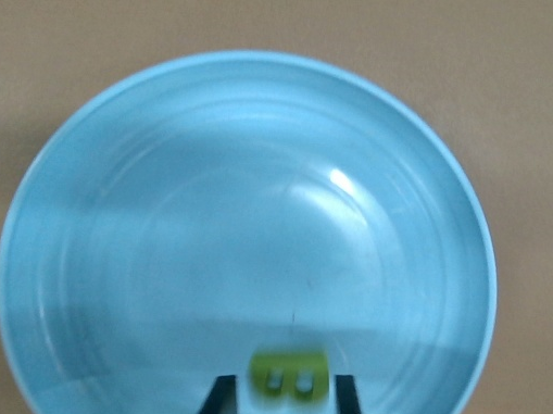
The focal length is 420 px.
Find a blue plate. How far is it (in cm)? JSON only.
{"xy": [236, 204], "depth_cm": 17.6}
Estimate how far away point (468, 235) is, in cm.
16.8
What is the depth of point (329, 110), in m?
0.163
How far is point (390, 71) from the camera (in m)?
0.173
